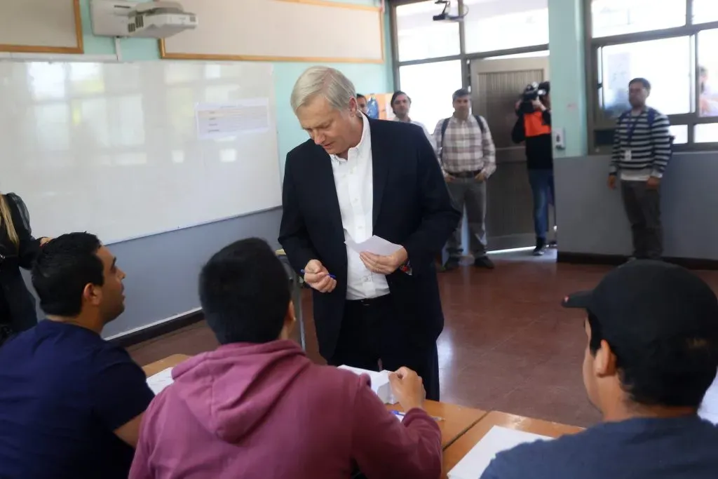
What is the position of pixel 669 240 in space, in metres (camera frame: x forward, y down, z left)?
(6.03, 0.01, -2.74)

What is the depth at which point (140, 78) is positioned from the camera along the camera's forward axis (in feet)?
16.2

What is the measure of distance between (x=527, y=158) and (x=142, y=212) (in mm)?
3813

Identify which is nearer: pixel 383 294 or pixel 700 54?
pixel 383 294

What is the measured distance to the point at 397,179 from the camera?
2127 mm

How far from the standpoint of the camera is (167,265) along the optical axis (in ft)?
17.1

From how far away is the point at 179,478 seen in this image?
3.94 feet

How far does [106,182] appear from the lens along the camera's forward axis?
474 centimetres

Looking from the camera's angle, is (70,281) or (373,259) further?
(373,259)

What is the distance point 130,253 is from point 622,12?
15.5 ft

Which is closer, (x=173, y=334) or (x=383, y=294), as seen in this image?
(x=383, y=294)

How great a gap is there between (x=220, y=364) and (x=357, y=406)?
25 cm

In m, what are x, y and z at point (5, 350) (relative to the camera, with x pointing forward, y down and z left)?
(1.61, 0.26, 0.83)

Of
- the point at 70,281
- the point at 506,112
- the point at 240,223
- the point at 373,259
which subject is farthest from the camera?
the point at 506,112

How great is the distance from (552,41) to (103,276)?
5546 mm

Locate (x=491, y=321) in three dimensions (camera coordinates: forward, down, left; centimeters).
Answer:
(496, 59, -96)

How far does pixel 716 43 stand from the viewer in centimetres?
577

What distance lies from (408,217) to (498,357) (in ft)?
7.61

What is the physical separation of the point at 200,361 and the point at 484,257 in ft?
18.6

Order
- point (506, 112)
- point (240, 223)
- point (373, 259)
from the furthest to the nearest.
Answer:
1. point (506, 112)
2. point (240, 223)
3. point (373, 259)

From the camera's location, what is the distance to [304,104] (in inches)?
79.1

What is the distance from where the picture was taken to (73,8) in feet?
14.9

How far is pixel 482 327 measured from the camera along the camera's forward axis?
484cm
